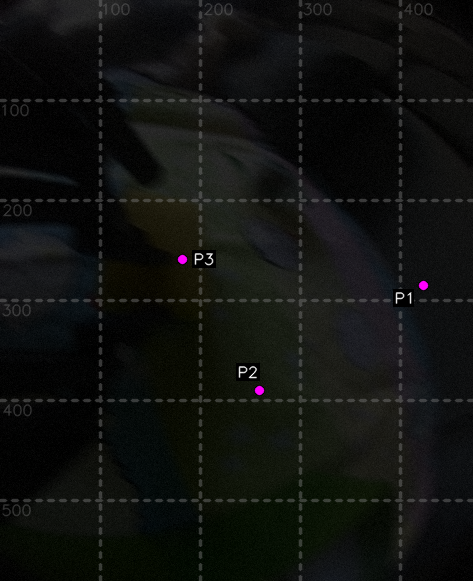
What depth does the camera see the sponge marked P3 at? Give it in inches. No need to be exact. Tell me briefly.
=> 5 inches, roughly.
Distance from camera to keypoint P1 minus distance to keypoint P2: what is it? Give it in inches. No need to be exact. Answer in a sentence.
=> Keypoint P1 is farther by 8 inches.
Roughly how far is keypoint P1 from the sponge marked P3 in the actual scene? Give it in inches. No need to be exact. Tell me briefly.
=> 18 inches
